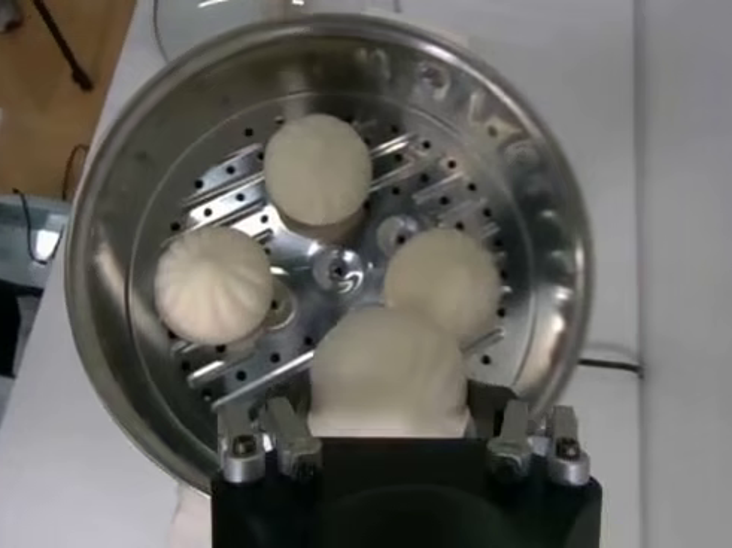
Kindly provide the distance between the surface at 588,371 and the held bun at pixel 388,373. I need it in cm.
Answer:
approx. 33.2 centimeters
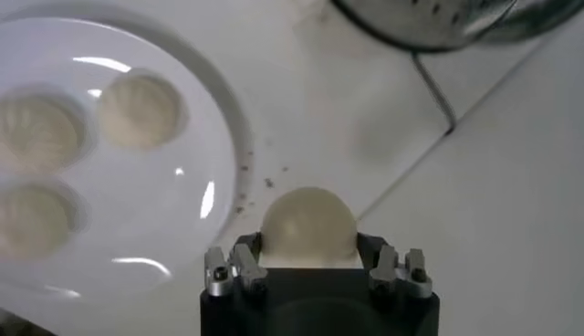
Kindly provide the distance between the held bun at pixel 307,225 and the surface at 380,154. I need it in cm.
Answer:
approx. 28.2 centimeters
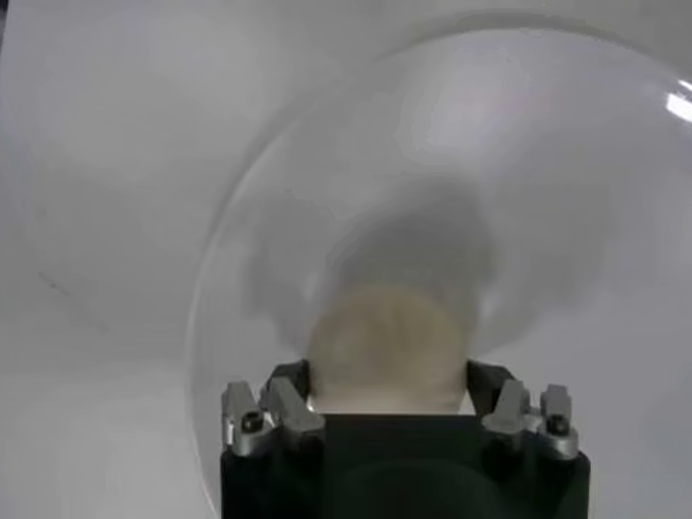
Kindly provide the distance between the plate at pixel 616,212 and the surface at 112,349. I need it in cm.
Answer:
approx. 26.8 centimeters
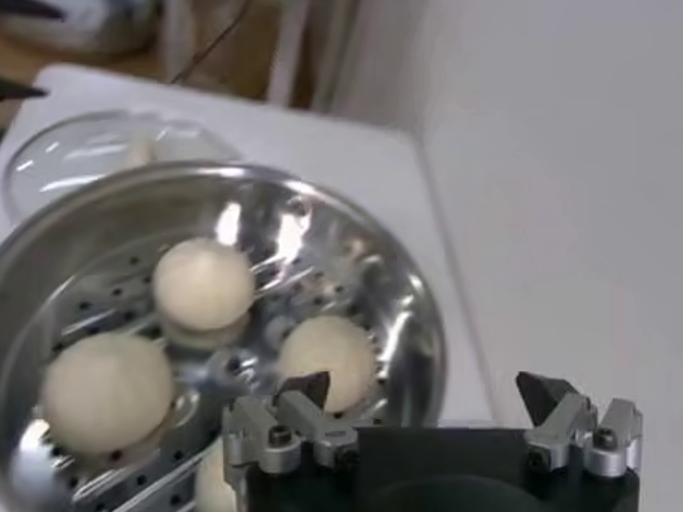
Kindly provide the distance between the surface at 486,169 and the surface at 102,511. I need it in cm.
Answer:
approx. 55.6 centimeters
